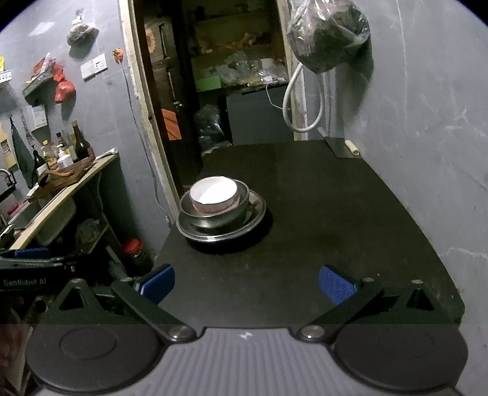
From this photo, how wide is the bowl @ (214, 194) (centimetres)? A rough figure will do. Just the number. 8
Guess how far the bowl @ (214, 194) is from the lens. Answer in centimetres. A rough figure will do. Just the number. 38
